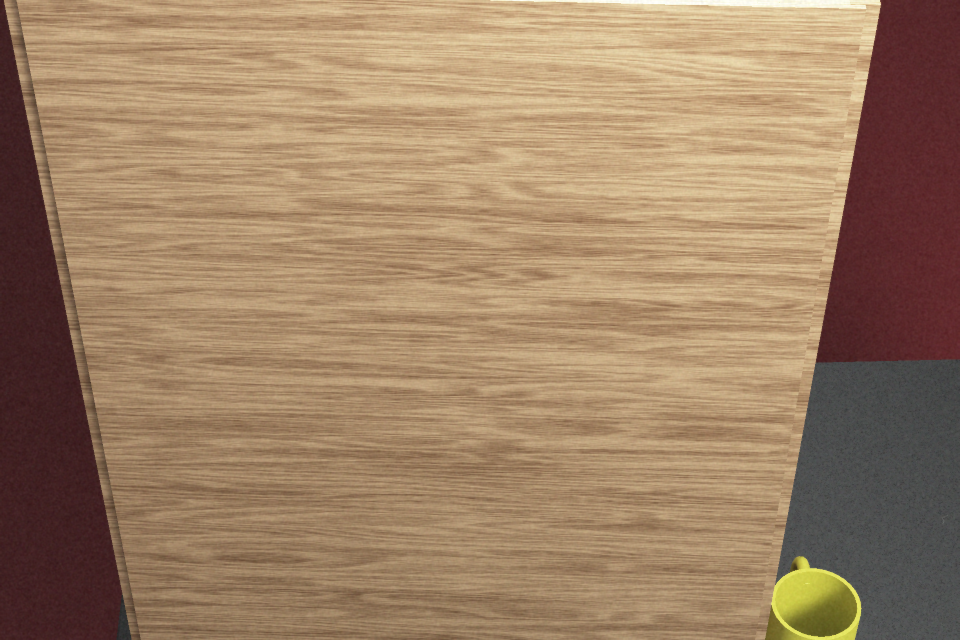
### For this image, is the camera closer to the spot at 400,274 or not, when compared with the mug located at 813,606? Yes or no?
Yes

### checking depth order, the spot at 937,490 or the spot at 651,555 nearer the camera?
The spot at 651,555

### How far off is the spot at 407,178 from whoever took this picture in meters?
1.16 m

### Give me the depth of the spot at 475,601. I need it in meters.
1.45 m

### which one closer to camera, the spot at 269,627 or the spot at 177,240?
The spot at 177,240

